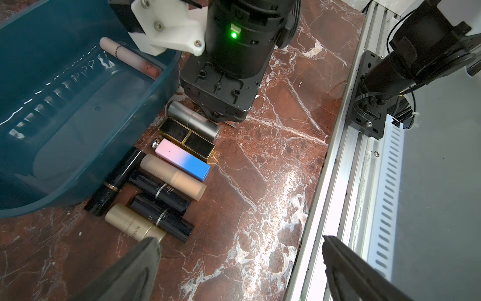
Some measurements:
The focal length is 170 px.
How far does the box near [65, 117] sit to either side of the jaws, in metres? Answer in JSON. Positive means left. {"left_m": 0.226}
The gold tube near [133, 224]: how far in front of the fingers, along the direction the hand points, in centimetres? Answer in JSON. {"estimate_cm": 6.6}
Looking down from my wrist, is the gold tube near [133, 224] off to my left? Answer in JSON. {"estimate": true}
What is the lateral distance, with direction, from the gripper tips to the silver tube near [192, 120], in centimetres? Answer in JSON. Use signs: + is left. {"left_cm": 6.5}
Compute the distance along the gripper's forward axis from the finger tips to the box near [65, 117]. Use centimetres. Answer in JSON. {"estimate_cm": 15.0}
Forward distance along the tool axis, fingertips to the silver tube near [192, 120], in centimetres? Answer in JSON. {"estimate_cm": 16.3}
